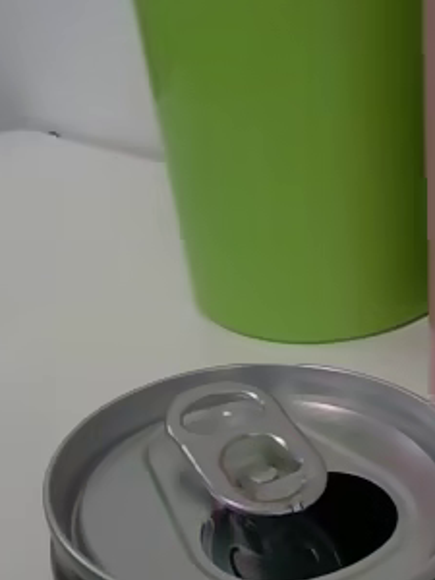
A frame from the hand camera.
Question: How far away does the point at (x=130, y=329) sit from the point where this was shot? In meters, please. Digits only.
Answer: 0.421

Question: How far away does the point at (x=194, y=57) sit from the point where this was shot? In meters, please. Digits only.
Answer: 0.332

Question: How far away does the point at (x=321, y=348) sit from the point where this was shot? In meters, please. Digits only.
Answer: 0.377

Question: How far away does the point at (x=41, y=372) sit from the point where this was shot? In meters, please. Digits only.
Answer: 0.394

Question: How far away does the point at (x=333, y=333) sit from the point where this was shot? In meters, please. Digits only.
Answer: 0.376

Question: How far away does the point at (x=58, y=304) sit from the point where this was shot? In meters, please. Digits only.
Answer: 0.462

